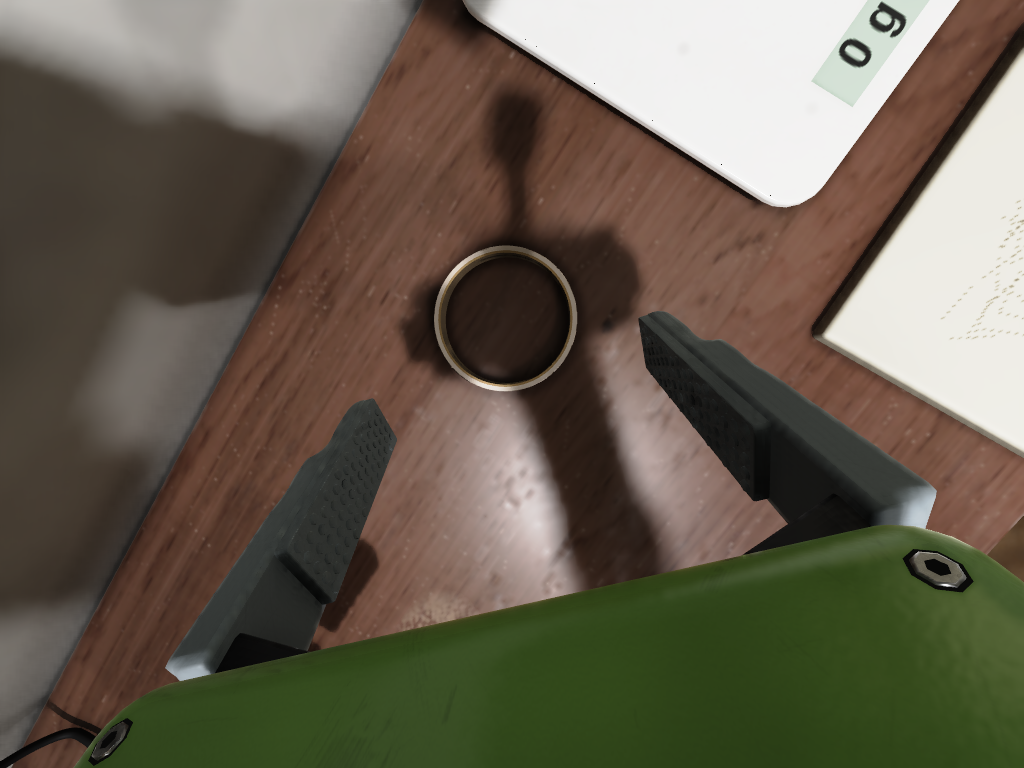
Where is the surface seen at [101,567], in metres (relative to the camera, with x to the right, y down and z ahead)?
(-0.286, 0.128, 0.260)

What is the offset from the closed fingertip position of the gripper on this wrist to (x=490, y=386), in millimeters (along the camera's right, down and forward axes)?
(-11, 2, 74)

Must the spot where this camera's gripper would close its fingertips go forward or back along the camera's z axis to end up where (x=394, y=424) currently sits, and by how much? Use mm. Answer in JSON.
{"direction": "forward", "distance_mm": 94}

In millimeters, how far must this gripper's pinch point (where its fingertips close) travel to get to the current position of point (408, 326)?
113

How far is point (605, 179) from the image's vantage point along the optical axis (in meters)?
0.21

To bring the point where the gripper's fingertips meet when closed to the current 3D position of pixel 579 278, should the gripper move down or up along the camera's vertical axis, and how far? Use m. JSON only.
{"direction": "up", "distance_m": 0.062}

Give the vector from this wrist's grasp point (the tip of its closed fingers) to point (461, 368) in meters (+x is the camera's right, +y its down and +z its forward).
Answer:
(-0.029, -0.009, 0.075)

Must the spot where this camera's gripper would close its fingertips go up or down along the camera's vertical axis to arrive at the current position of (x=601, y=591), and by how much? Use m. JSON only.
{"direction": "down", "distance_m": 0.025}

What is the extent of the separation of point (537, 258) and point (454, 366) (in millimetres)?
78

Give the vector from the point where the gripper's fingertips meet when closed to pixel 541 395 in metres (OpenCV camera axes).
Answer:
(0.019, 0.007, 0.083)

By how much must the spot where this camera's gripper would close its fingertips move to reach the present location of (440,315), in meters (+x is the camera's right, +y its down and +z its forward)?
(-0.041, -0.040, 0.073)

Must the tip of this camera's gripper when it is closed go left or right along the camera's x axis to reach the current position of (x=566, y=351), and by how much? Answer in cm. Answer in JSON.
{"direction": "right", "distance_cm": 3.3}

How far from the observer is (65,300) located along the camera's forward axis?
5.97 inches

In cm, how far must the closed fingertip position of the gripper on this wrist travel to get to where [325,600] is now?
8.9

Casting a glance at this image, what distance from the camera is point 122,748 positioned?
45 mm

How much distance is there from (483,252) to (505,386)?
0.08 m

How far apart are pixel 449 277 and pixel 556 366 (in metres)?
0.08

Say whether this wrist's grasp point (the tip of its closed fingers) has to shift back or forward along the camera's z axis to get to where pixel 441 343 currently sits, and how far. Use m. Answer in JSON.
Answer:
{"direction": "forward", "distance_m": 0.074}

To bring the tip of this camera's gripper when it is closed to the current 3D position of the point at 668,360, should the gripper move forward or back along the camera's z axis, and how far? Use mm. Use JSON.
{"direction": "back", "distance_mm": 33}

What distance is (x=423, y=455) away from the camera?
24.0cm
